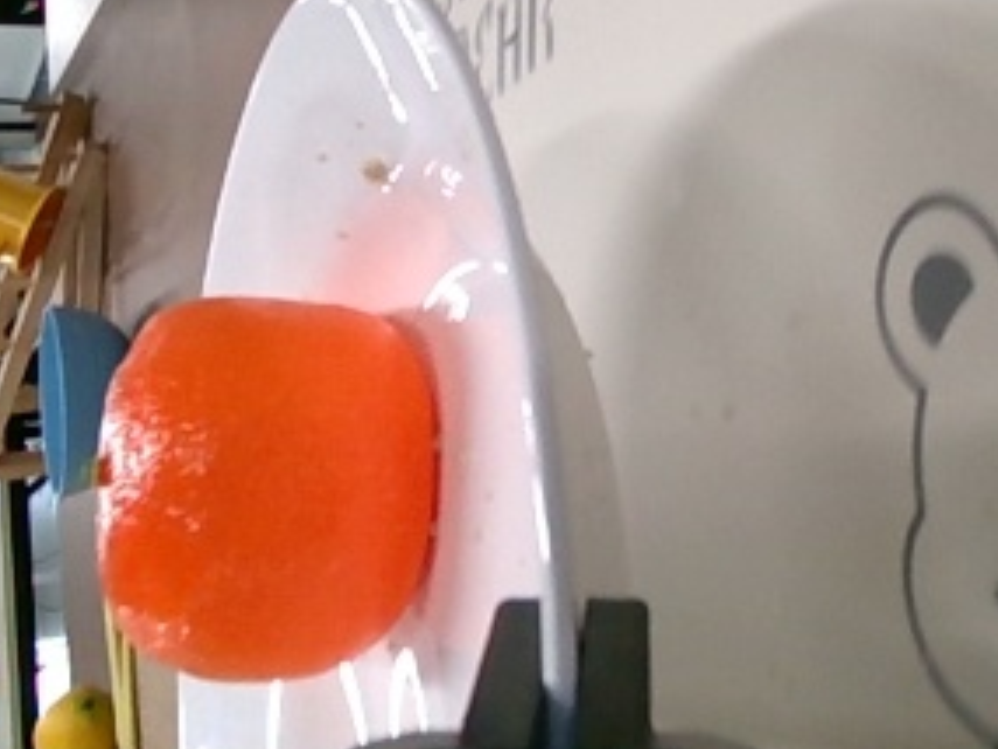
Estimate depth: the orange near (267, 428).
225 millimetres
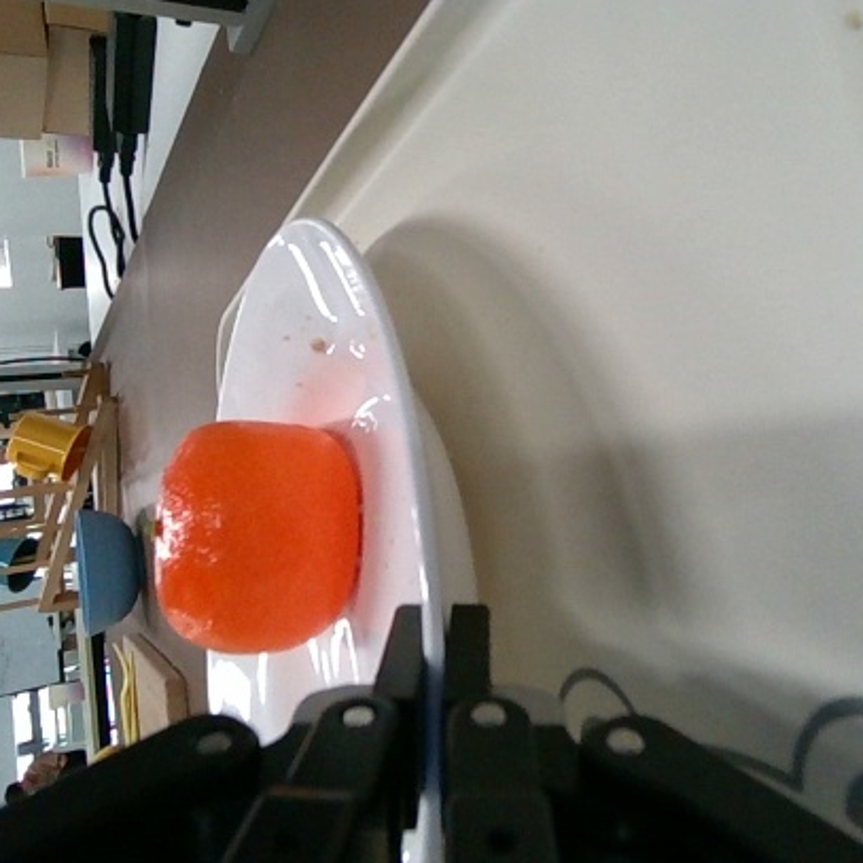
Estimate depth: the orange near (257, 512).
219 millimetres
